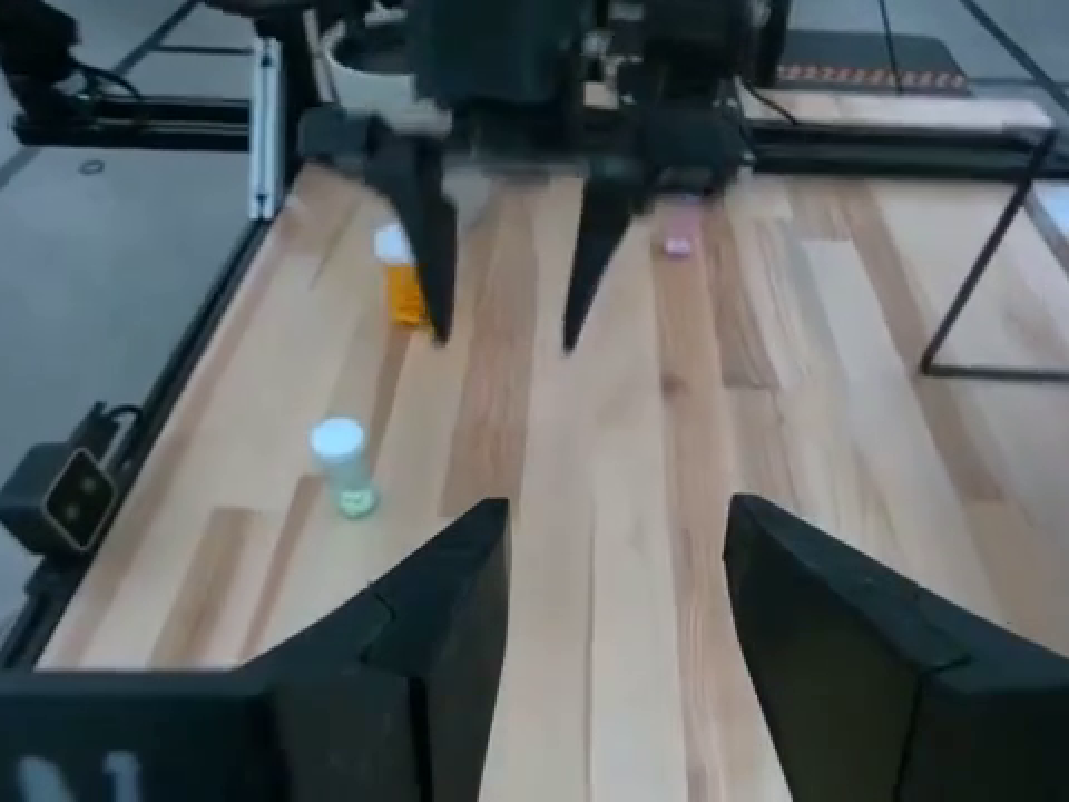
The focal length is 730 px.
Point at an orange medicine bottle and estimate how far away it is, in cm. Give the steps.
Position in the image: (397, 301)
Edge pixels: (388, 226), (410, 324)
Size in pixels = √((410 - 388)² + (324 - 226)²) = 100 px
Actual size ≈ 7.1 cm
Distance from the camera = focal length · actual size / size in pixels = 730 · 7.1 / 100 = 51.8 cm
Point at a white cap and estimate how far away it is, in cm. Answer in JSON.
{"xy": [337, 435], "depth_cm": 37.6}
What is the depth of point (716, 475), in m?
0.441
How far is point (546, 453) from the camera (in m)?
0.451
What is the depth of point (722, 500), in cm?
43.0
